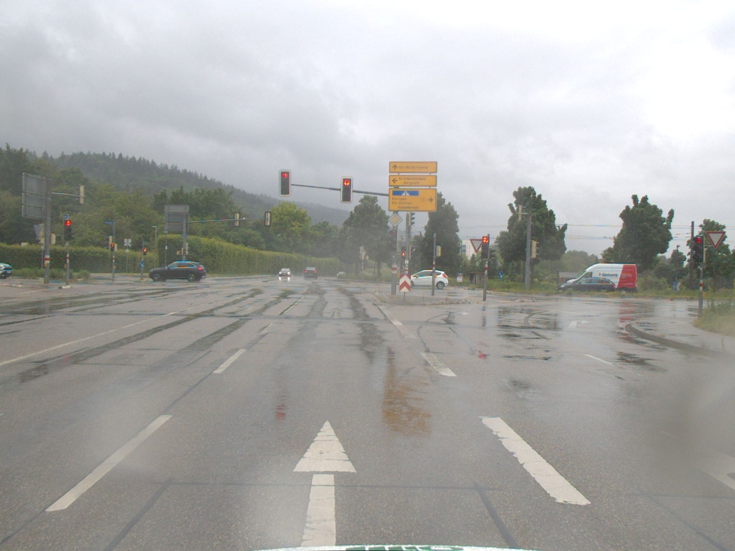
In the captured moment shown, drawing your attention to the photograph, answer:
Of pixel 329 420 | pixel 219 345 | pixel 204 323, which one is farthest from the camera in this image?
pixel 204 323

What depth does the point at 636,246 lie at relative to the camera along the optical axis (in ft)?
226

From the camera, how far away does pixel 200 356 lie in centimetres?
1227

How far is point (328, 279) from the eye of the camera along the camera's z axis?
40164mm

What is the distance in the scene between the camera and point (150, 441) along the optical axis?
21.4 ft

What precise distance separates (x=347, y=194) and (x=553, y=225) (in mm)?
37601

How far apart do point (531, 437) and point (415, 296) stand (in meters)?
29.1

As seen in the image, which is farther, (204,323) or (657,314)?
(657,314)

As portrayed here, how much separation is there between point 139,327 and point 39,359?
553cm

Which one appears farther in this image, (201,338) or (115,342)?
(201,338)

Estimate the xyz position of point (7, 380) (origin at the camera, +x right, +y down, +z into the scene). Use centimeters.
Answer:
(-469, 131, 966)

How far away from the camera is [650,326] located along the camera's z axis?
76.3 ft

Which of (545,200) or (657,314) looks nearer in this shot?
(657,314)

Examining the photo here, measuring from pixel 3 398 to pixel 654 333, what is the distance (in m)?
17.3

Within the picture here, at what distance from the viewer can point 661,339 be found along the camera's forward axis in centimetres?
1993

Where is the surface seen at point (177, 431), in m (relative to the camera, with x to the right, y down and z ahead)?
(-1.77, 1.38, 6.88)

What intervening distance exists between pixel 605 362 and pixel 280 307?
47.3 ft

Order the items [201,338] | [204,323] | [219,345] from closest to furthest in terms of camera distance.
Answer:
[219,345]
[201,338]
[204,323]

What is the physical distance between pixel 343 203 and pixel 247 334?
24484 mm

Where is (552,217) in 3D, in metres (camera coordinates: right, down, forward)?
(18.12, -5.39, 72.74)

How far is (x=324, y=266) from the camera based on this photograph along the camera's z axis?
4013 cm

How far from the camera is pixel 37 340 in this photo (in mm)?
14023

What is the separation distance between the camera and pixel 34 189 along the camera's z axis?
4329 cm
